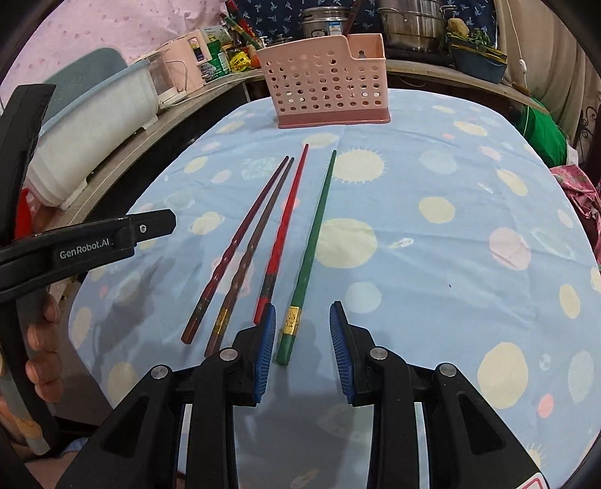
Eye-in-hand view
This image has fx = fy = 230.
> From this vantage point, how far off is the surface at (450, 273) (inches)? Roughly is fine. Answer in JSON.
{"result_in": 6}
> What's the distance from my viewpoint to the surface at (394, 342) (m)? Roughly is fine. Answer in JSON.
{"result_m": 0.13}
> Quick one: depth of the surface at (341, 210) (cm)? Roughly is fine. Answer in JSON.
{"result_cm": 21}
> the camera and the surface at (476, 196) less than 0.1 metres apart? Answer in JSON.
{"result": false}
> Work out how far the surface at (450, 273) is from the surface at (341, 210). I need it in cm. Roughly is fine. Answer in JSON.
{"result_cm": 11}
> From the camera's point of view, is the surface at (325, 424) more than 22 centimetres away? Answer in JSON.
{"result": false}
